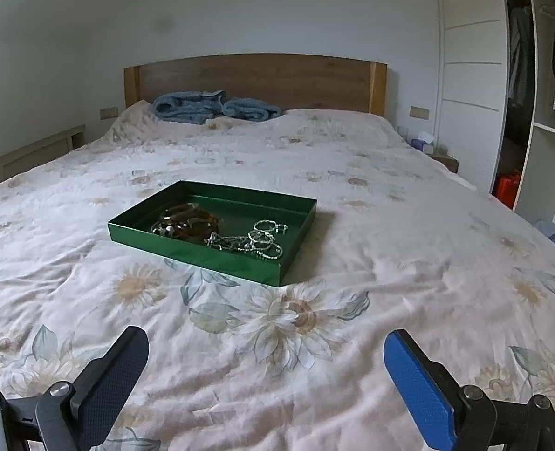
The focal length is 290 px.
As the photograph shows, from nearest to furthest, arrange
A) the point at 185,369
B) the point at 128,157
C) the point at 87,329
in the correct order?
the point at 185,369 → the point at 87,329 → the point at 128,157

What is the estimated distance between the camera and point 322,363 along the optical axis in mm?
242

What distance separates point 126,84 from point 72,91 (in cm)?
47.6

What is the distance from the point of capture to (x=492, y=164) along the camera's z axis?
4.384ft

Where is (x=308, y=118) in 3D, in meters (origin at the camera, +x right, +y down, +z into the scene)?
(0.178, -0.604, 1.541)

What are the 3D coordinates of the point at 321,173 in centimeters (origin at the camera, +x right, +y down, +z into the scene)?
(12.2, -14.4, 77.7)

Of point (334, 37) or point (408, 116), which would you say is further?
point (408, 116)

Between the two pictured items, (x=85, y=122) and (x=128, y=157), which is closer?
(x=128, y=157)

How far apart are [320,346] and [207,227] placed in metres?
0.282

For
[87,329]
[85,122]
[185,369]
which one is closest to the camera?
[185,369]

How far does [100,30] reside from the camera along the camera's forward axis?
1.541 meters

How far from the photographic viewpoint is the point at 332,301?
1.043ft

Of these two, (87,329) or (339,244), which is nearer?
(87,329)

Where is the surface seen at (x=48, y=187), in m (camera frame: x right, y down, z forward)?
(-0.744, -0.143, 0.715)

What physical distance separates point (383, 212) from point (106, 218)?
0.550 meters

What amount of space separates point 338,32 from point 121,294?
81.69 inches

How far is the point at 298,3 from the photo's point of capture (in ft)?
5.175

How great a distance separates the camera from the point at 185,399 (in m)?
0.200

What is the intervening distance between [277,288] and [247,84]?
5.796ft

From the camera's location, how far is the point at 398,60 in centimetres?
173.0

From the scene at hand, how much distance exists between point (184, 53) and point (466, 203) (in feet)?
6.387

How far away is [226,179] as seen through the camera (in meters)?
0.709

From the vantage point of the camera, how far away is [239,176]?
72.8 cm
